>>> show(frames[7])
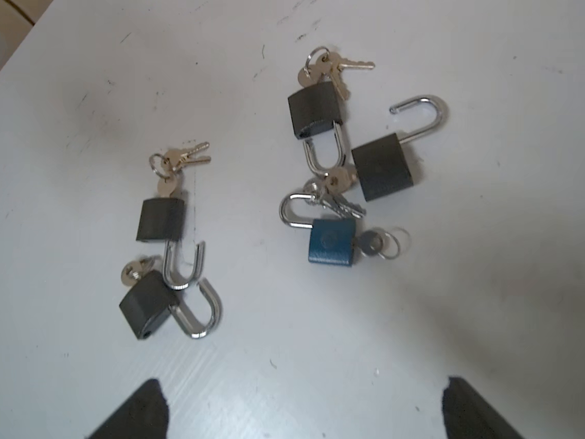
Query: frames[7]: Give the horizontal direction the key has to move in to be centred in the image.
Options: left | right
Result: right
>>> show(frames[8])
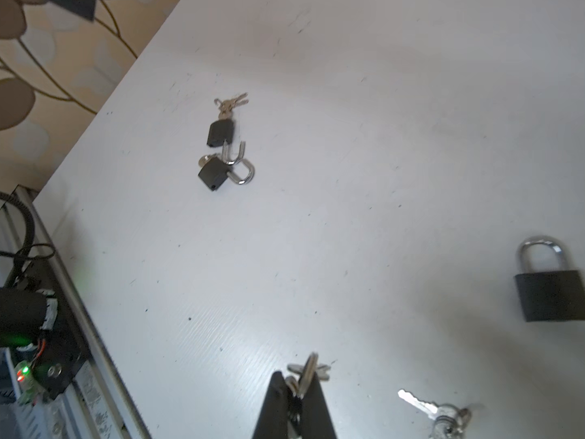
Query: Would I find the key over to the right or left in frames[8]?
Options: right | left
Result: right
